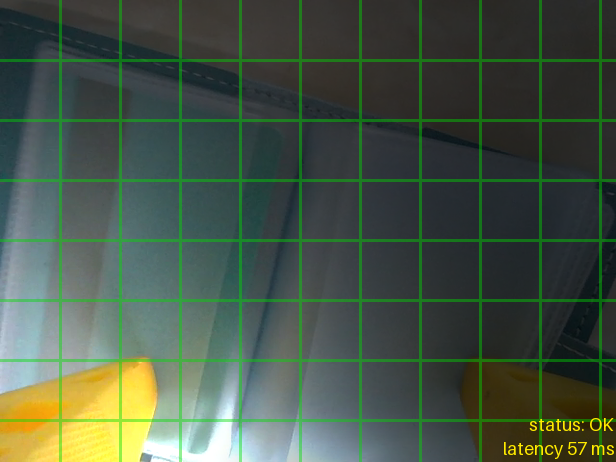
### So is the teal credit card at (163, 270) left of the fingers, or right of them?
left

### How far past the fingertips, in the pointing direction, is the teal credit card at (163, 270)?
approx. 8 millimeters

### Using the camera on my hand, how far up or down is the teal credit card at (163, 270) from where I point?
27 millimeters up

